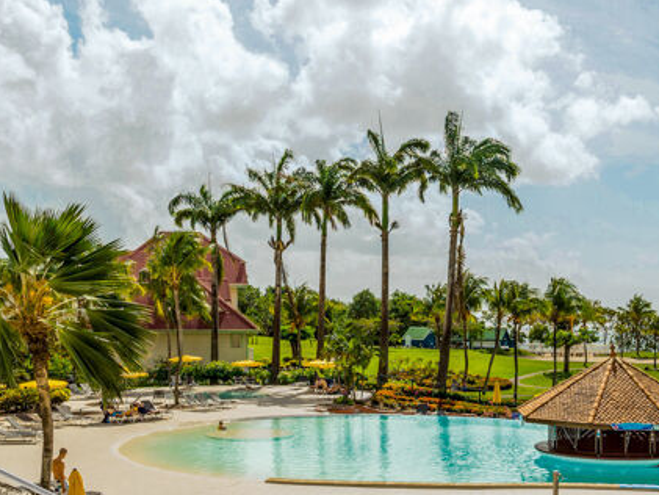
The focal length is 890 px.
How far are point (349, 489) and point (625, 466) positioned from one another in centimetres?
1022

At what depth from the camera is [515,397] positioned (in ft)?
161

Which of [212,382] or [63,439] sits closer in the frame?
[63,439]

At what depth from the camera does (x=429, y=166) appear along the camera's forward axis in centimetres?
4517

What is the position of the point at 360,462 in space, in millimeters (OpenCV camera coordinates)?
(1087, 6976, 29258)

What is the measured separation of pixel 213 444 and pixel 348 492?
10.9m

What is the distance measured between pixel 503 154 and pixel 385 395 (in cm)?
1374

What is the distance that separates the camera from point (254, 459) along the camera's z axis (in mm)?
29342

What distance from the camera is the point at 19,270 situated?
17.9 metres

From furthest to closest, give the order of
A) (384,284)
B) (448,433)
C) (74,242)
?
(384,284)
(448,433)
(74,242)

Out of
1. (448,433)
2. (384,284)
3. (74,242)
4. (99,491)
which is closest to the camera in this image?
(74,242)

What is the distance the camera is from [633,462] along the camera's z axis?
28.2 m

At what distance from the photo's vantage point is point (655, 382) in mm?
30612

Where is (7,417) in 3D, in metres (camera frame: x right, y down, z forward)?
(-12.92, 6.86, 38.18)

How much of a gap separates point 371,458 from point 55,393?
55.9ft

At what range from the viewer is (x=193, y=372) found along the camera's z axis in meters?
53.3

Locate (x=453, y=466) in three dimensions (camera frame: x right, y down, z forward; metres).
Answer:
(4.11, 7.15, 29.22)

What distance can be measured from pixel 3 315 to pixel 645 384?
69.0 feet

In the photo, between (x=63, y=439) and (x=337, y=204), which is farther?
(x=337, y=204)

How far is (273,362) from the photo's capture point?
5368cm

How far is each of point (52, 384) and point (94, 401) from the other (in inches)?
180

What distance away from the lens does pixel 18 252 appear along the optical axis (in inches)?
705

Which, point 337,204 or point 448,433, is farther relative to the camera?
point 337,204
